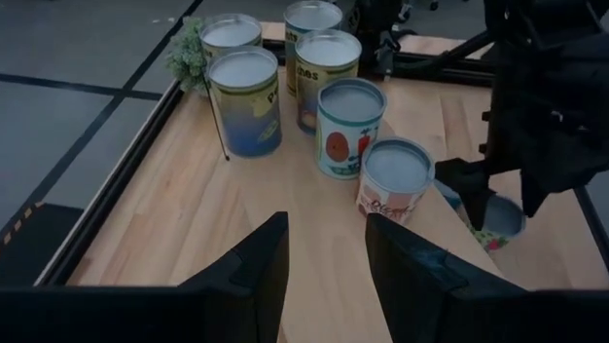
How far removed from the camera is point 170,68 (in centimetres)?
56.7

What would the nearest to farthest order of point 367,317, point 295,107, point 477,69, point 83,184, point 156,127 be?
point 367,317 < point 295,107 < point 156,127 < point 477,69 < point 83,184

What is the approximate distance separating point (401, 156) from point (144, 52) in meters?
2.682

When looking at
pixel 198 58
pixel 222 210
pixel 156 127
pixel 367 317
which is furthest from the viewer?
pixel 156 127

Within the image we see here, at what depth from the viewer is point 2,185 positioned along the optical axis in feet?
5.340

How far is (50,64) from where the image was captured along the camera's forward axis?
232.5 centimetres

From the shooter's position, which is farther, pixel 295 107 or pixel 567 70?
pixel 295 107

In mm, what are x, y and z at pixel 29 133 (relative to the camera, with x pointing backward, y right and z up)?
(-1869, -1646, 224)

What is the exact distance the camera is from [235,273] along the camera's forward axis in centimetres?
6.4

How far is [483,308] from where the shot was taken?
1.94 inches

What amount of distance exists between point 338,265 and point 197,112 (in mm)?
475

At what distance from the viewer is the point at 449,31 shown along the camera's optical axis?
2.596 metres

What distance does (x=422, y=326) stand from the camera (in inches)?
2.67

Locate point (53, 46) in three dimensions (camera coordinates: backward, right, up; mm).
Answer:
(-2478, -1982, 988)

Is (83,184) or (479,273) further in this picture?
(83,184)

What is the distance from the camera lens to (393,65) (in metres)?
0.693

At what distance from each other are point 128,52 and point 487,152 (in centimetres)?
275.2

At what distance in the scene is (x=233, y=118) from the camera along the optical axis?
31.3cm

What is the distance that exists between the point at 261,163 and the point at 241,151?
25 millimetres

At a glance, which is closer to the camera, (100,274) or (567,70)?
(567,70)

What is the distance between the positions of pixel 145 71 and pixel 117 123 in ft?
1.794

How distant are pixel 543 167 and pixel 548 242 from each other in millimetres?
219

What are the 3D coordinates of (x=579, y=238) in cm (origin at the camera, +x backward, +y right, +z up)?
(-45.9, 40.6, -9.9)
